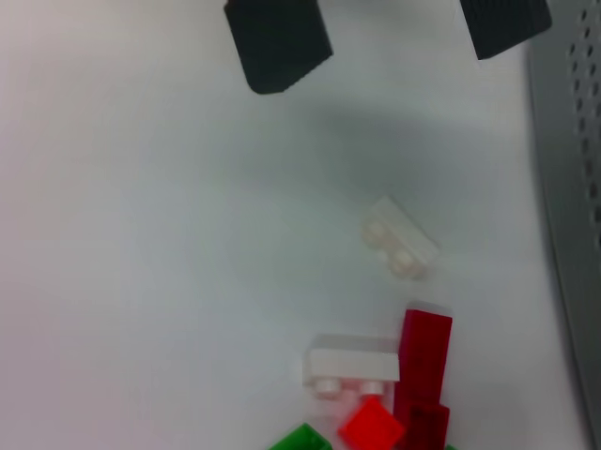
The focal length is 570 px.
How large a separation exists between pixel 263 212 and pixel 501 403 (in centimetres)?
11.6

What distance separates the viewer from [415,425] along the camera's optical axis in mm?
198

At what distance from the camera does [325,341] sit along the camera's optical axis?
210 millimetres

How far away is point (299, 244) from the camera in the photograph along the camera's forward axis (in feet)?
0.735

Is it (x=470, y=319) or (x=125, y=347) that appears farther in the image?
(x=470, y=319)

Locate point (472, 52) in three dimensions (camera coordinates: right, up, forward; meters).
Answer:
(0.084, 0.088, 0.288)

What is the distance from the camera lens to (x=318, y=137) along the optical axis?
0.810ft

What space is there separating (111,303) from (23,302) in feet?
0.092

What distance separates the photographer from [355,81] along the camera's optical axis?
26.4 centimetres

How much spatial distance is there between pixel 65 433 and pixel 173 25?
172mm

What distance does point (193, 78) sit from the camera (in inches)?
9.67

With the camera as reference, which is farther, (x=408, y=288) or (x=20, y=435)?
(x=408, y=288)

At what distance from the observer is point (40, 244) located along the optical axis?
20.2 centimetres

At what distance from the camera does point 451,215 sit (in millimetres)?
245

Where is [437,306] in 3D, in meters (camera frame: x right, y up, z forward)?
(0.052, -0.031, 0.226)

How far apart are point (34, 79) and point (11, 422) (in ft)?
0.430

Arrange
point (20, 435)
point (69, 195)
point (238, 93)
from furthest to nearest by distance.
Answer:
point (238, 93) → point (69, 195) → point (20, 435)

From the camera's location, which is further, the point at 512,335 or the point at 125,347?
the point at 512,335

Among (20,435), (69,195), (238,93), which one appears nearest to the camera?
(20,435)

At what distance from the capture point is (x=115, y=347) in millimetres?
194

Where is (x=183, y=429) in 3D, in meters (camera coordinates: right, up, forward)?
(-0.040, -0.066, 0.188)

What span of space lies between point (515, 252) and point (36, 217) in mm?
190

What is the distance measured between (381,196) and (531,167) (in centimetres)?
7.7
